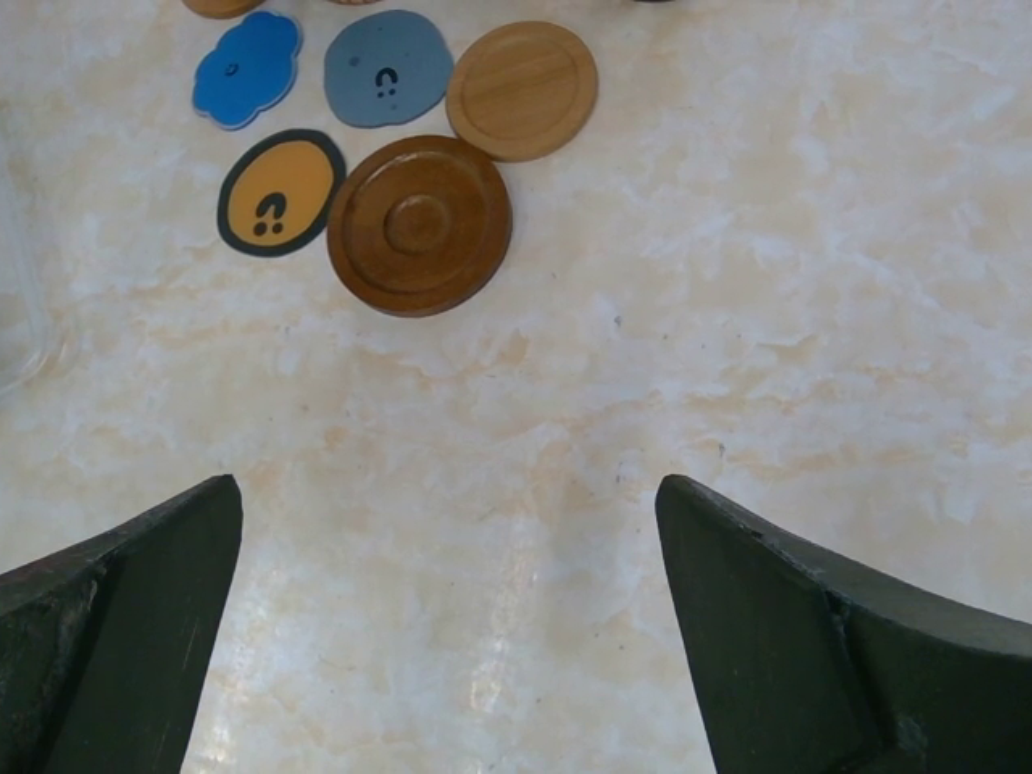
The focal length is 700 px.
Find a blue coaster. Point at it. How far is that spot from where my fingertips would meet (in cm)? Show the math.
Where the fingertips would meet: pixel (447, 488), depth ~ 14.9 cm
Blue coaster: pixel (387, 60), depth ~ 44.0 cm
Forward = object depth - fingertip depth = 44.0 - 14.9 = 29.1 cm
Right of the fingertips ~ -4.6 cm
Down from the fingertips ~ -23.0 cm
Straight-line distance = sqrt(forward**2 + right**2 + down**2) = sqrt(29.1**2 + (-4.6)**2 + (-23.0)**2) = 37.4 cm
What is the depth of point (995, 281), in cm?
33.0
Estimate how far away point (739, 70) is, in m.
0.384
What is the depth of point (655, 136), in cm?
38.8
